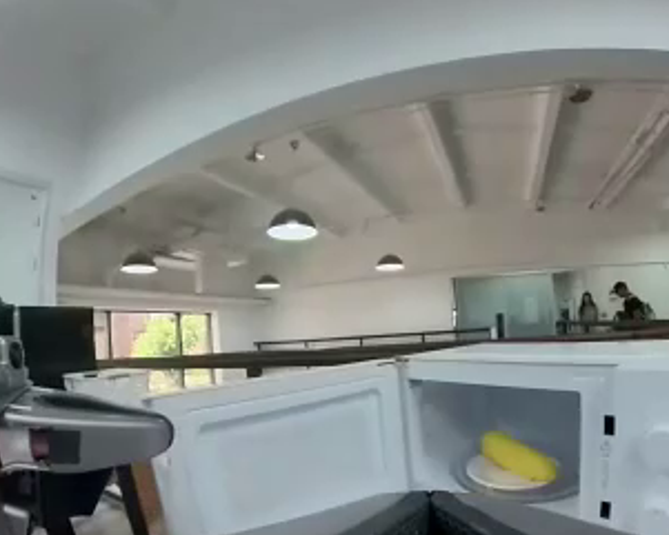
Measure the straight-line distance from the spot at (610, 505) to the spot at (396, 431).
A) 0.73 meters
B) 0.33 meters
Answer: B
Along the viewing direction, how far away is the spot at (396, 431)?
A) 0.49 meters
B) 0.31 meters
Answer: A
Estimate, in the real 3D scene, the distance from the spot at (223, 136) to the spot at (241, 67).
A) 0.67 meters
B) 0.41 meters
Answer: B
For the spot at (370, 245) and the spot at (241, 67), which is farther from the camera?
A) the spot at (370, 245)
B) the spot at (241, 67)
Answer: A
